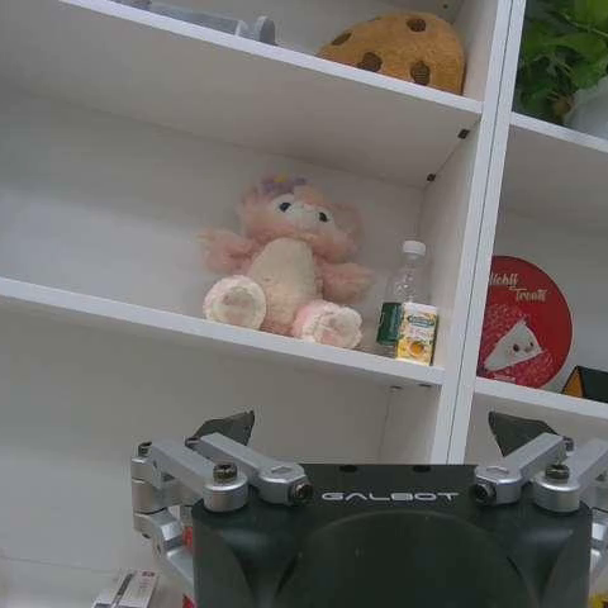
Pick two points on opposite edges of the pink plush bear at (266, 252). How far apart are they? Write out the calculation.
Real size: about 23.5 cm
Opposite edges: (203, 240), (370, 272)
Size in pixels = sqrt((370 - 203)^2 + (272 - 240)^2) = 170 px
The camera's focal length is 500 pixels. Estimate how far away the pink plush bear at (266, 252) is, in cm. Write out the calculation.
Depth = focal length * real size / size in pixels = 500 * 23.5 / 170 = 69.1 cm
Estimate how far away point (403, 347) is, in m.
0.610
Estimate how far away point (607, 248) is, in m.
0.899
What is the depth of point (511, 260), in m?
0.784
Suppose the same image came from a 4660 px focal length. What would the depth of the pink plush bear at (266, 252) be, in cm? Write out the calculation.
Depth = focal length * real size / size in pixels = 4660 * 23.5 / 170 = 644.2 cm
